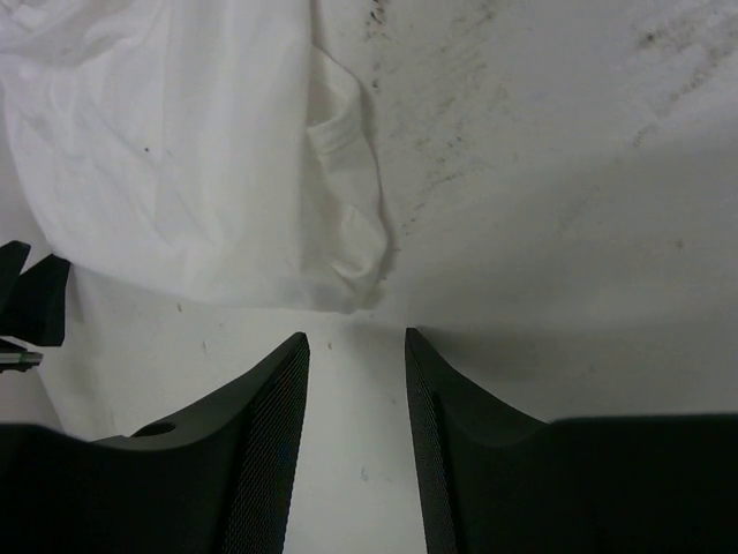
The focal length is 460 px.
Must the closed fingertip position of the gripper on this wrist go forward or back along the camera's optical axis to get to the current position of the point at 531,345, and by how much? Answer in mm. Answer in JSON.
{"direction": "back", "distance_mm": 25}

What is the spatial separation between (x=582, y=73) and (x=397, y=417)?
12.6 centimetres

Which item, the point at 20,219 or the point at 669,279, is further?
the point at 20,219

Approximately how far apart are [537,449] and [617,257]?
0.080 metres

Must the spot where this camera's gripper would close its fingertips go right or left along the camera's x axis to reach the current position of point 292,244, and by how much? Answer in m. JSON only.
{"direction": "left", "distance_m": 0.025}

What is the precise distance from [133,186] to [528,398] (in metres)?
0.231

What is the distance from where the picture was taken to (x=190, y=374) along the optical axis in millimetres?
282

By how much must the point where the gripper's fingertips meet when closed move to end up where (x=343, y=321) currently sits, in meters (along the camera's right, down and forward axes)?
(-0.006, -0.004, 0.023)

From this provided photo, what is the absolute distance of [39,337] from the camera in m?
0.363

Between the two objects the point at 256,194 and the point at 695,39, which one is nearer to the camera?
the point at 695,39

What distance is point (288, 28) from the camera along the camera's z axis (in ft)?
0.469

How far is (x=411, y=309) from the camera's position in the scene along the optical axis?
0.487ft

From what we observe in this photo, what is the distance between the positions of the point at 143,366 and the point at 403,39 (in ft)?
1.004

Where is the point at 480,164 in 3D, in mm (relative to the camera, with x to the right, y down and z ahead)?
(28, -30, 117)

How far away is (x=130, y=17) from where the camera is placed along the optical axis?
199 millimetres

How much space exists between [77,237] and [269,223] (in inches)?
9.36

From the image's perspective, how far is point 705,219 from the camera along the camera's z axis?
90mm

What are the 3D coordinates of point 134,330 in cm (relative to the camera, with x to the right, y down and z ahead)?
(-16.9, 3.5, 32.2)

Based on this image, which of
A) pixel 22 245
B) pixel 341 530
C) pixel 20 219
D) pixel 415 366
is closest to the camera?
pixel 415 366

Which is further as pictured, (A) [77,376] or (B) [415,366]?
(A) [77,376]

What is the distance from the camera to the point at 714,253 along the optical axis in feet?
0.298

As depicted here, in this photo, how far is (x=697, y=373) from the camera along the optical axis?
0.100m

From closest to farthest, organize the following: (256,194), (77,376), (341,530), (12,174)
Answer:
(256,194) → (341,530) → (12,174) → (77,376)

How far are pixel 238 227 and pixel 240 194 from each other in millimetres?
15

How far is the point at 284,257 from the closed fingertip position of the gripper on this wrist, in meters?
0.050

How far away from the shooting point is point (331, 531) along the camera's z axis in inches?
9.14

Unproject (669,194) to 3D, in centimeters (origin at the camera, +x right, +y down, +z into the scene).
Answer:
(6.2, -1.8, 9.3)
